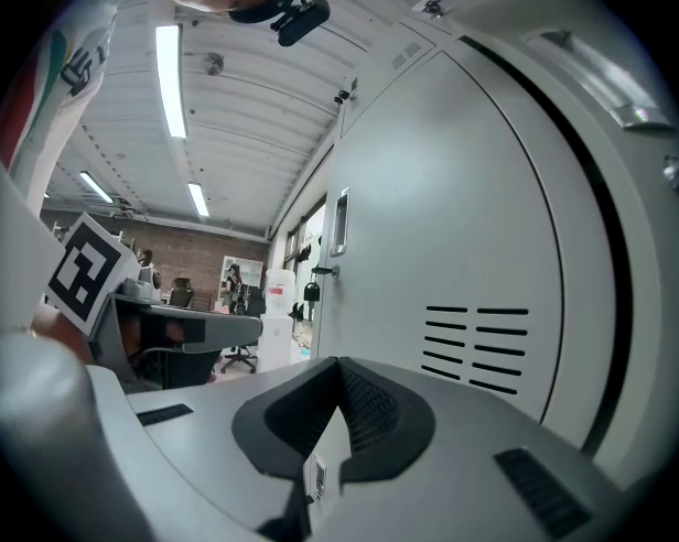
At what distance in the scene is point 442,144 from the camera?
0.367ft

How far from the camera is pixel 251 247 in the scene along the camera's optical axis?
4024 mm

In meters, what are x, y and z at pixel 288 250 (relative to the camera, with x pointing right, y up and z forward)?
(-1.174, 0.470, 3.715)

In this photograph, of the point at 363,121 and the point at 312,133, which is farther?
the point at 312,133

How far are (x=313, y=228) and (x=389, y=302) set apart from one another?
271.1cm

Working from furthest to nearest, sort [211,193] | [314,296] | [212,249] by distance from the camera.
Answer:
[212,249] > [211,193] > [314,296]

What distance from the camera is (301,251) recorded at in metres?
2.92

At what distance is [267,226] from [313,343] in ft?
14.86

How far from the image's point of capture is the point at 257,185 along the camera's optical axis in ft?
8.49

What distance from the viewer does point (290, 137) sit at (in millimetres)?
1671

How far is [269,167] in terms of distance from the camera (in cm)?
218.5

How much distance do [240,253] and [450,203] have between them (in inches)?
180.01

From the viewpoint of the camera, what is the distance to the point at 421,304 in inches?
4.59

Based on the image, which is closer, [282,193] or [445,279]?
[445,279]

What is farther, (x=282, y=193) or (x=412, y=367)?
(x=282, y=193)

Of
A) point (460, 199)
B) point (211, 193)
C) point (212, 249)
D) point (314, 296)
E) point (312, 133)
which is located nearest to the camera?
point (460, 199)

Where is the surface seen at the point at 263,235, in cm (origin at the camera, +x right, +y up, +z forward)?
(-204.4, 97.9, 425.7)

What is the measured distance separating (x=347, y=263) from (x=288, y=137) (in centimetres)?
226.0

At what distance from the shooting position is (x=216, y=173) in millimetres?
2147

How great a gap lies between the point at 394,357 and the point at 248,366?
248.5 centimetres

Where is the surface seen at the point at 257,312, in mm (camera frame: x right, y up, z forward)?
(-1141, -569, 2141)

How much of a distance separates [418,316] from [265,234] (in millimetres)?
4746

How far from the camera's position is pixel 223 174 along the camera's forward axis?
2208 millimetres
